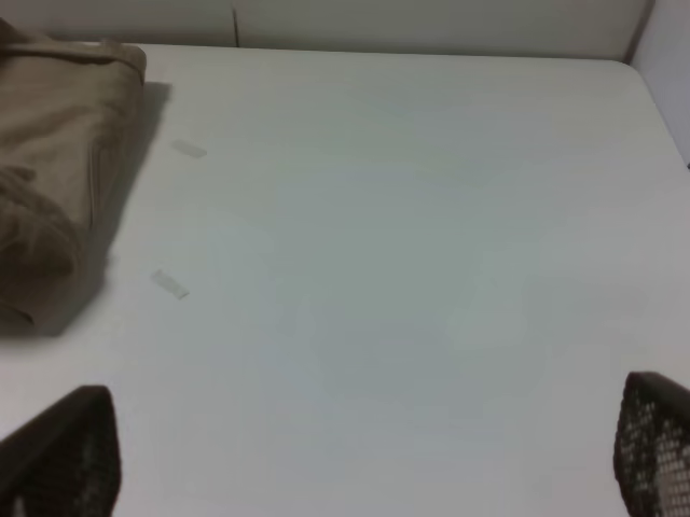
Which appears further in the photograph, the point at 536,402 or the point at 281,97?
the point at 281,97

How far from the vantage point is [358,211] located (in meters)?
0.516

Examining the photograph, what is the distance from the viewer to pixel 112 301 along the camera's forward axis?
0.444 metres

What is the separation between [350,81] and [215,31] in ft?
0.499

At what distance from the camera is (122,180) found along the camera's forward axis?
0.522m

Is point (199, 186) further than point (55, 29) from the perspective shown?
No

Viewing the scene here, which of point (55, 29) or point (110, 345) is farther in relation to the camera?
point (55, 29)

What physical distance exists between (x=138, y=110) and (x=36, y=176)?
115mm

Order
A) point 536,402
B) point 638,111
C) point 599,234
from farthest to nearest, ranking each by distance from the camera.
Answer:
1. point 638,111
2. point 599,234
3. point 536,402

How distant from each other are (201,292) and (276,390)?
0.309ft

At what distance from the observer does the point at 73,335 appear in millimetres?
424

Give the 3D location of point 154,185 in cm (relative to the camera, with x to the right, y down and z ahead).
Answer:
(-15.2, -5.8, 52.1)

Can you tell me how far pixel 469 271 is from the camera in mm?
481

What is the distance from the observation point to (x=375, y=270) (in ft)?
1.565

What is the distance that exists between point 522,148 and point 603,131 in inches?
3.28

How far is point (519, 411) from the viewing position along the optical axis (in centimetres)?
40.7

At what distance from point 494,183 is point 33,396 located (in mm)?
374

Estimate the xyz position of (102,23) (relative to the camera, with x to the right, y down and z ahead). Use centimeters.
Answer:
(-24.3, -23.4, 65.8)

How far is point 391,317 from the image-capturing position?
1.476 feet

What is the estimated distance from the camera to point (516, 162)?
22.33 inches

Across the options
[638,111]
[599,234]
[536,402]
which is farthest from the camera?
[638,111]

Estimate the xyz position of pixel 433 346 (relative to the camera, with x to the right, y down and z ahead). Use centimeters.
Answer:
(5.7, 5.8, 43.6)

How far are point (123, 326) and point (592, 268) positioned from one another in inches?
13.19
